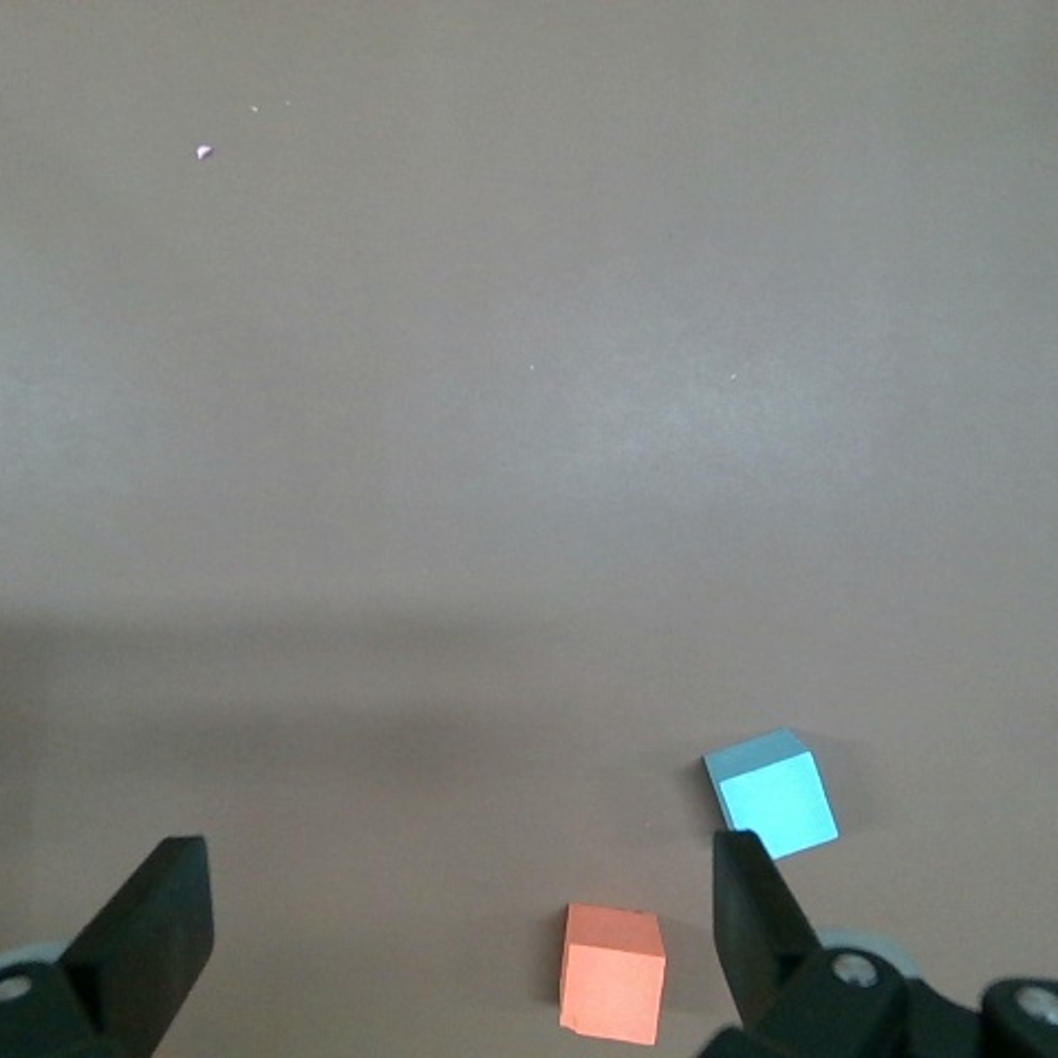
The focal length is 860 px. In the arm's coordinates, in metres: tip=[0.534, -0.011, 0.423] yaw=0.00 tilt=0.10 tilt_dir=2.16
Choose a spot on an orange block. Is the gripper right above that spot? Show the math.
Orange block: pixel (616, 959)
Going straight down, the gripper lands at: (535, 597)
Offset right in the image ≈ 0.052 m
Offset up in the image ≈ -0.230 m
Image right, in the arm's axes = (cos(yaw), sin(yaw)) = (cos(0.00), sin(0.00)) = (1.000, 0.000)
Image up, in the arm's axes = (-sin(yaw), cos(yaw)) = (0.000, 1.000)
Move = offset right · image right + offset up · image up = 0.052 · (1.000, 0.000) + (-0.230) · (0.000, 1.000) = (0.052, -0.230) m
Target = tip + move = (0.534, -0.011) + (0.052, -0.230) = (0.586, -0.241) m
Length of the move = √(0.052² + (-0.230)²) = 0.236 m
Lined up (within 0.02 m)? 0.236 ≥ 0.02, so no
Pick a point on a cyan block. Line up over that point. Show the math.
Cyan block: pixel (768, 781)
Going straight down, the gripper lands at: (535, 597)
Offset right in the image ≈ 0.147 m
Offset up in the image ≈ -0.112 m
Image right, in the arm's axes = (cos(yaw), sin(yaw)) = (cos(0.00), sin(0.00)) = (1.000, 0.000)
Image up, in the arm's axes = (-sin(yaw), cos(yaw)) = (0.000, 1.000)
Move = offset right · image right + offset up · image up = 0.147 · (1.000, 0.000) + (-0.112) · (0.000, 1.000) = (0.147, -0.112) m
Target = tip + move = (0.534, -0.011) + (0.147, -0.112) = (0.681, -0.123) m
Length of the move = √(0.147² + (-0.112)²) = 0.185 m
Lined up before the move (within 0.02 m)? 0.185 ≥ 0.02, so no
